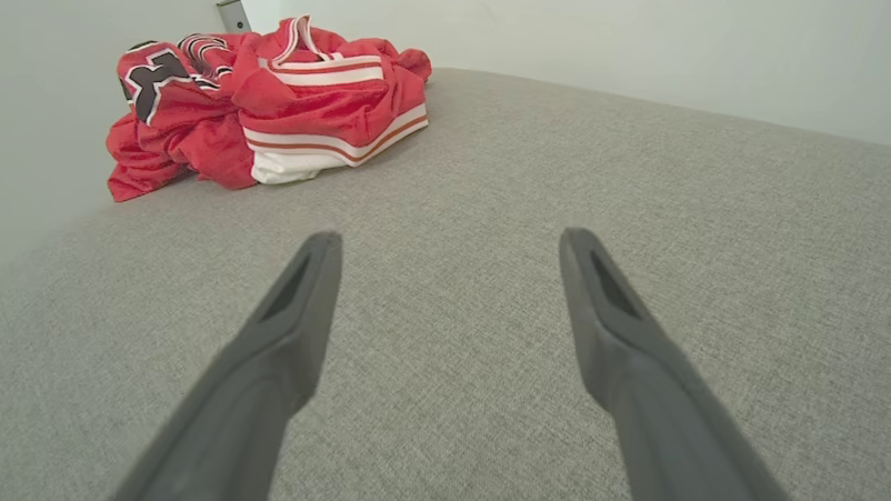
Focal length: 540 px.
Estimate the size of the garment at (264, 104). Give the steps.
Physical size: about 26.1 cm
Edges: (110, 130), (428, 77)
Size in pixels = sqrt((428 - 110)^2 + (130 - 77)^2) = 322 px
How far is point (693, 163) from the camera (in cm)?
30.1
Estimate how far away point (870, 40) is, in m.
0.43
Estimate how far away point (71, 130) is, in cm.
89.1
